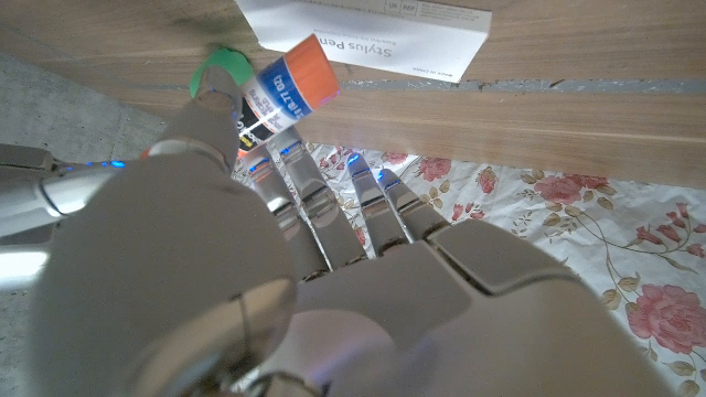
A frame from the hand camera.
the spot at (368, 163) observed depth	22.1 inches
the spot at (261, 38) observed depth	8.8 inches
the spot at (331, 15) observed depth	7.2 inches
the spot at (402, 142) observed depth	18.3 inches
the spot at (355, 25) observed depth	7.3 inches
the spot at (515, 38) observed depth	7.1 inches
